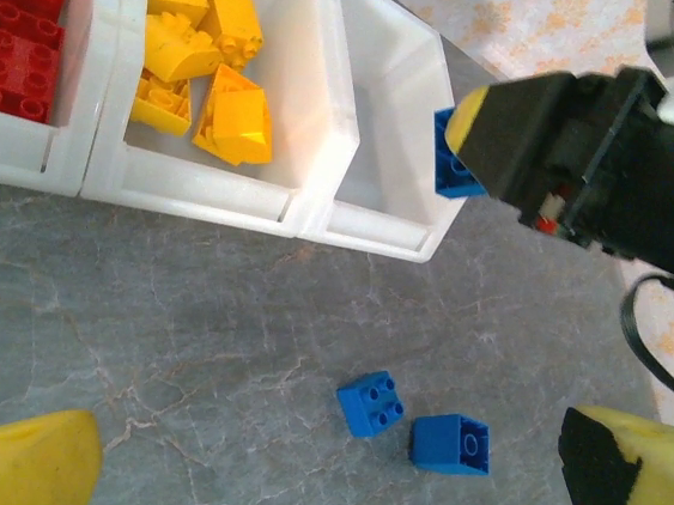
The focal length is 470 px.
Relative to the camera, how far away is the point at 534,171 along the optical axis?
8.03 inches

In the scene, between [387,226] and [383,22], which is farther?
[383,22]

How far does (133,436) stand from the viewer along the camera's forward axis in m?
0.217

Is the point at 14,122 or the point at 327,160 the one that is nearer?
the point at 14,122

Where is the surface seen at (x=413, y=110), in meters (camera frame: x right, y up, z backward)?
(0.061, 0.112, -0.377)

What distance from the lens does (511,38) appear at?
0.621m

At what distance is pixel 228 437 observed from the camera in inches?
9.68

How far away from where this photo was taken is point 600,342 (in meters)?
0.583

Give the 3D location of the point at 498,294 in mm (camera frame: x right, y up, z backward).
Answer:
(158, -42, -465)

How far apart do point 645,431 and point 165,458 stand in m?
0.208

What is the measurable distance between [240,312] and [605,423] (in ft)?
0.719

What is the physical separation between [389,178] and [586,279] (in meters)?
0.371

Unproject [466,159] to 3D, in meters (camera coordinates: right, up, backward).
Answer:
(0.062, 0.045, -0.229)

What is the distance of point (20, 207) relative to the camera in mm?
216

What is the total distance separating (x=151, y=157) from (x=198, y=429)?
0.137 metres

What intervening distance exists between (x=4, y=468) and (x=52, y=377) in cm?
15.8

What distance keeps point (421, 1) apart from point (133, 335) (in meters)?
0.522

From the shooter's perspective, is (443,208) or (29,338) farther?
(443,208)

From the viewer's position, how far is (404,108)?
0.386 m

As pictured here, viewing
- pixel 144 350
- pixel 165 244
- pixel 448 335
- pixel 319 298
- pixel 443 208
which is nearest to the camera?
pixel 144 350

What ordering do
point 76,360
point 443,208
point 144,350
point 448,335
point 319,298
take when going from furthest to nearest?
point 448,335, point 443,208, point 319,298, point 144,350, point 76,360

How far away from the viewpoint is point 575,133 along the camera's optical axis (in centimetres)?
18.0

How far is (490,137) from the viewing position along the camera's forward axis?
0.220 metres
